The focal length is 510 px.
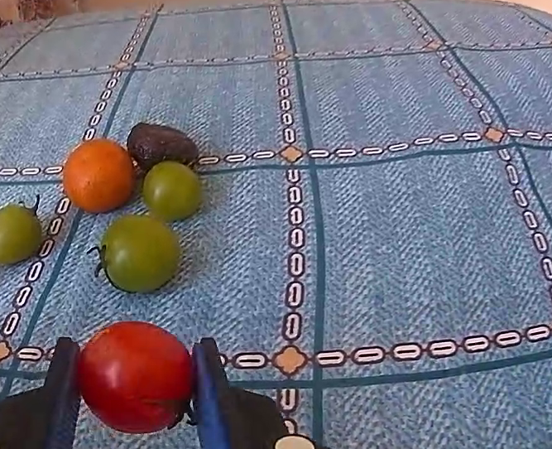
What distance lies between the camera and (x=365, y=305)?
8.48 inches

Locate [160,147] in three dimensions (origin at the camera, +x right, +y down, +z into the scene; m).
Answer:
(-0.059, -0.040, 0.257)

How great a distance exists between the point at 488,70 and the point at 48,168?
0.317m

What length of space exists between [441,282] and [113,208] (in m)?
0.167

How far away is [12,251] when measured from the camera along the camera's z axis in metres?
0.224

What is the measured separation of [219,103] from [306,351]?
0.187 m

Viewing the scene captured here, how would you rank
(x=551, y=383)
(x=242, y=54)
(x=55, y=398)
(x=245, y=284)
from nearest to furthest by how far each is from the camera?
(x=55, y=398) < (x=551, y=383) < (x=245, y=284) < (x=242, y=54)

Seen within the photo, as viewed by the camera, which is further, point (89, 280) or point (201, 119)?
point (201, 119)

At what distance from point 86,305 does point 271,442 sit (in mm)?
157

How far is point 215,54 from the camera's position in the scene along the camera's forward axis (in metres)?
0.391

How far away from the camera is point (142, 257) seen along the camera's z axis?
0.677 feet

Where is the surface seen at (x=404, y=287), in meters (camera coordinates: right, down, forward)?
(0.058, 0.027, 0.219)

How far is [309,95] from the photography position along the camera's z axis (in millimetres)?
331

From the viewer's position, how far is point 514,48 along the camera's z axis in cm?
37.9

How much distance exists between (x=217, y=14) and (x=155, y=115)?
194 millimetres

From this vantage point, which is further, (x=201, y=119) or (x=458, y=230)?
(x=201, y=119)

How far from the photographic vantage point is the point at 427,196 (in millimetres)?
261

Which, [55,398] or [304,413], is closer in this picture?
[55,398]

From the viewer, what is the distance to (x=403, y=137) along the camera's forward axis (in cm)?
29.4

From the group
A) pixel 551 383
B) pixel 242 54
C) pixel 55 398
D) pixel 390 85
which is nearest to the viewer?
pixel 55 398

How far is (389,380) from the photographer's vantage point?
7.43 inches

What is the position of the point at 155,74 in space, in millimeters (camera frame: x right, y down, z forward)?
(-87, -114, 364)

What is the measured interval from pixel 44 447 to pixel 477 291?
0.636 ft
